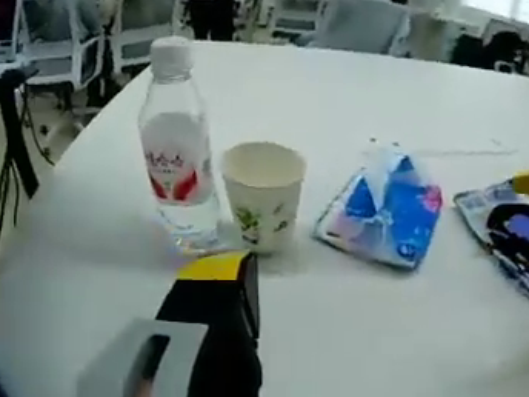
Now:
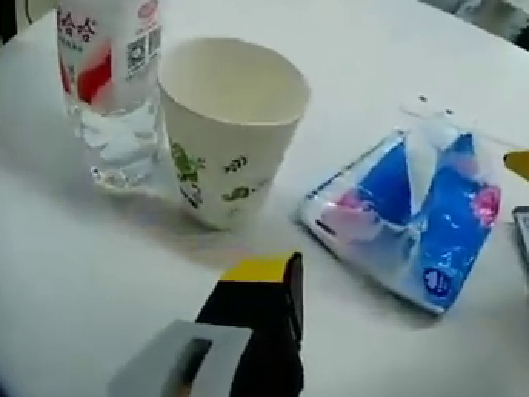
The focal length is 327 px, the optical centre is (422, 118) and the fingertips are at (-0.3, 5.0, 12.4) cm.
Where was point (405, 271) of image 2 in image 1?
[385, 247]
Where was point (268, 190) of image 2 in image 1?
[294, 222]
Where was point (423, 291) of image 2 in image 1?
[398, 256]
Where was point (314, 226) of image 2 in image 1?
[325, 236]
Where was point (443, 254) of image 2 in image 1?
[408, 234]
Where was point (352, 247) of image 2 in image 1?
[351, 242]
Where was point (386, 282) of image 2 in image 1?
[375, 256]
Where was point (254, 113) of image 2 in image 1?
[279, 178]
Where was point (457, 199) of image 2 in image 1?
[411, 200]
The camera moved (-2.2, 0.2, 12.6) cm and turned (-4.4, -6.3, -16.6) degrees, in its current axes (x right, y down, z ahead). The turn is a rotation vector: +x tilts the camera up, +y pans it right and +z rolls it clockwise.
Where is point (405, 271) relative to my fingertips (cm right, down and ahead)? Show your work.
In image 1: (385, 247)
Lens distortion: large, but it has little effect on this depth
Corrected for the turn = (385, 247) rotated by (4.4, 6.3, 16.6) degrees = (391, 208)
Disparity in y = 208 − 271 = -63 px
Pixels from centre = 208 − 118 = 90 px
Depth = (focal length × move down − pixels from centre × move ahead) ÷ disparity = (327 × 0.2 − 90 × 12.6) ÷ (-63) = (65.4 − 1134) ÷ (-63) = -1068.6 ÷ (-63) = 17.0 cm
Right of the camera ≈ -0.9 cm
Down from the camera ≈ 8.7 cm
Offset = (right, down, depth) − fingertips = (-0.9, 8.7, 17.0) − (-0.3, 5.0, 12.4) = (-0.6, 3.7, 4.6) cm
Would closing now pinch that exact spot? no
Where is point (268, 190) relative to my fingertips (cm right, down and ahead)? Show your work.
In image 1: (294, 222)
Lens distortion: too large to triangulate
Depth ≈ 14.8 cm
Right of the camera ≈ -7.7 cm
Down from the camera ≈ 3.6 cm
Offset = (right, down, depth) − fingertips = (-7.7, 3.6, 14.8) − (-0.3, 5.0, 12.4) = (-7.4, -1.4, 2.4) cm
Would closing now pinch that exact spot? no
